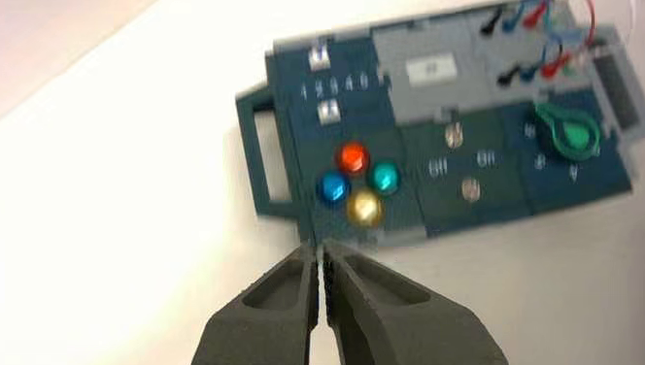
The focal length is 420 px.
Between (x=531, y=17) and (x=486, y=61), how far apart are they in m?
0.068

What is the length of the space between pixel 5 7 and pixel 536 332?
0.623 metres

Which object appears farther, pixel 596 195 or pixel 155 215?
pixel 155 215

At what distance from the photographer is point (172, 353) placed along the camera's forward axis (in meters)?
0.418

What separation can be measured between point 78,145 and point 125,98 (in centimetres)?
7.6

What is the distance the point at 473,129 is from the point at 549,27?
0.460 ft

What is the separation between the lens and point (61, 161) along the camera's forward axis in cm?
45.4

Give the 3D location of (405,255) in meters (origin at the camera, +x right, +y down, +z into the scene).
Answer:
(0.089, 0.079, 0.462)

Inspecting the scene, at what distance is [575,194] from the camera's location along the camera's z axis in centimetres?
40.1

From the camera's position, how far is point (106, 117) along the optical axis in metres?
0.471

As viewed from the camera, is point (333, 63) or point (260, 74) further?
point (260, 74)

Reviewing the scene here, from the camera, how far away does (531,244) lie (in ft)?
1.560

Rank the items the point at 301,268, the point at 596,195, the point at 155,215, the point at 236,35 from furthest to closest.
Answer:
the point at 236,35 > the point at 155,215 > the point at 596,195 > the point at 301,268

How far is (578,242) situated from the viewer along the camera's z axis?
1.576ft

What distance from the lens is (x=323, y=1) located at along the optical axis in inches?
20.68

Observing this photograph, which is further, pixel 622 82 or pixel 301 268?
pixel 622 82

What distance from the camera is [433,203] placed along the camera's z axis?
1.278 feet

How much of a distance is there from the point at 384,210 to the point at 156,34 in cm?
34.9

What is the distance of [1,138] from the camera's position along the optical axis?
455 millimetres

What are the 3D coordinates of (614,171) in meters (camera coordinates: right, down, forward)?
(0.270, -0.010, 0.408)

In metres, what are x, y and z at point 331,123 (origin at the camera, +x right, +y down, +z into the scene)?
(0.008, -0.055, 0.400)

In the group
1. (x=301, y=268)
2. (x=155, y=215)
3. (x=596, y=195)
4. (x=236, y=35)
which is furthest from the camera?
(x=236, y=35)

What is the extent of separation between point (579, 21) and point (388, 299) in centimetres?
58.2
